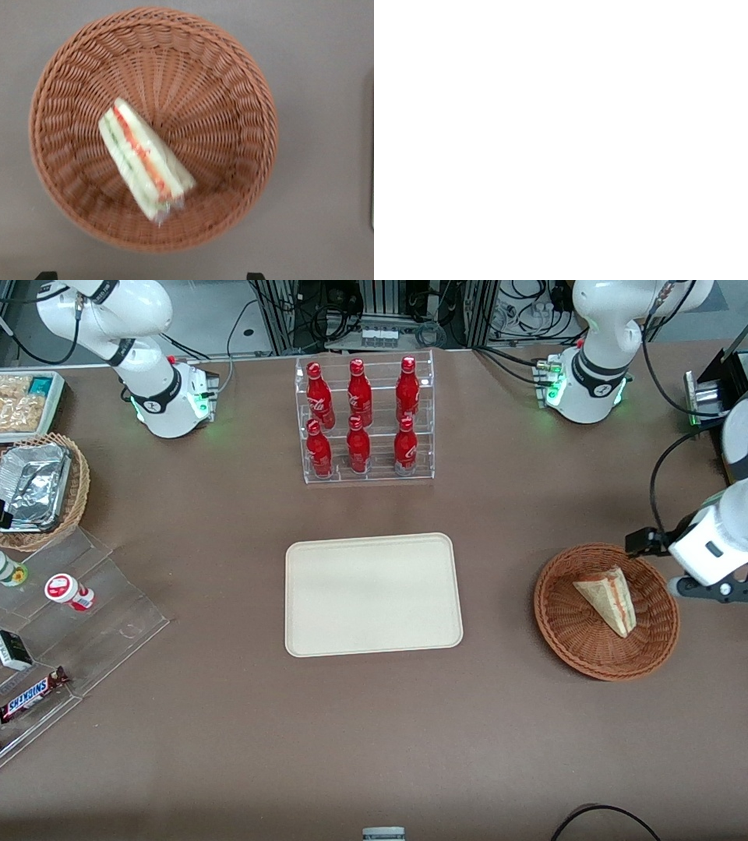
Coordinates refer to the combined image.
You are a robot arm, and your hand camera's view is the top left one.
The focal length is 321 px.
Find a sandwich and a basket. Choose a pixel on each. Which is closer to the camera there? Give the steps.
Sandwich: at (143, 159), depth ≈ 34.3 cm
Basket: at (61, 187), depth ≈ 40.0 cm
Depths: 34.3 < 40.0
Closer to the camera: sandwich
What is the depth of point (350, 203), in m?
0.464
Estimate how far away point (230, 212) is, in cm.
40.9
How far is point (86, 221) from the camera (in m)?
0.409
